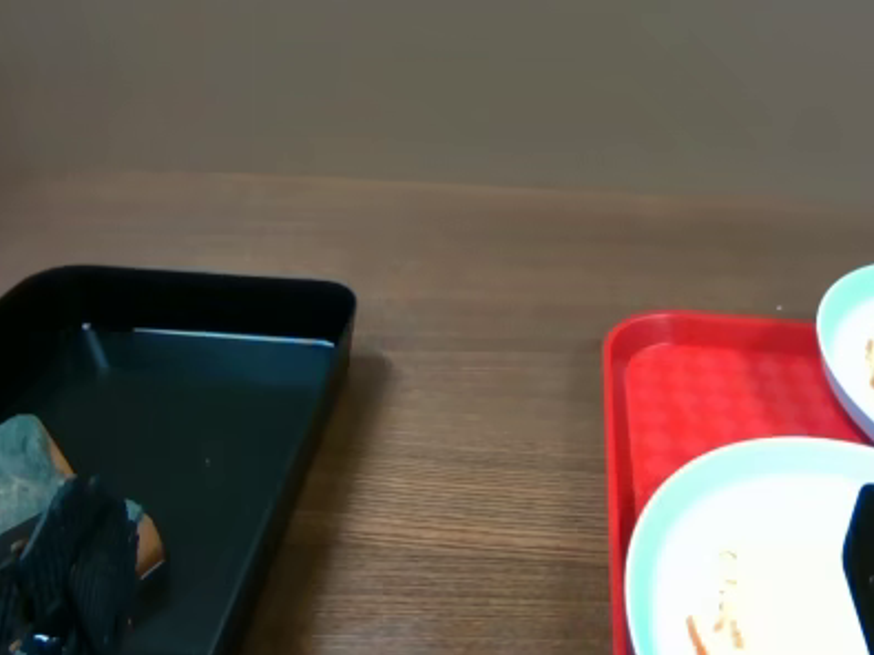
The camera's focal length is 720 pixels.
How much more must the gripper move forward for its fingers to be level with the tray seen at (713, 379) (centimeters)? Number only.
25.5
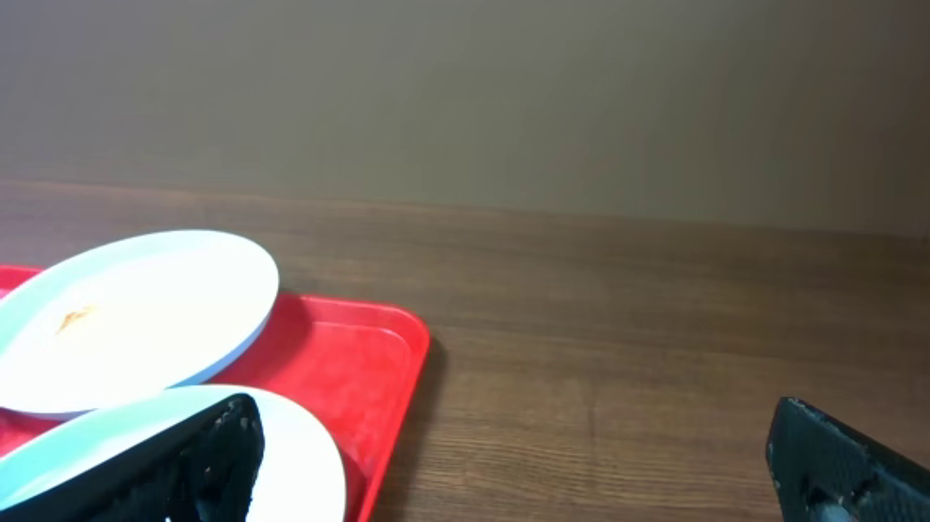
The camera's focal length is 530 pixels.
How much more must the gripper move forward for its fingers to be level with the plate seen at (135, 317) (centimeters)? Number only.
25.0
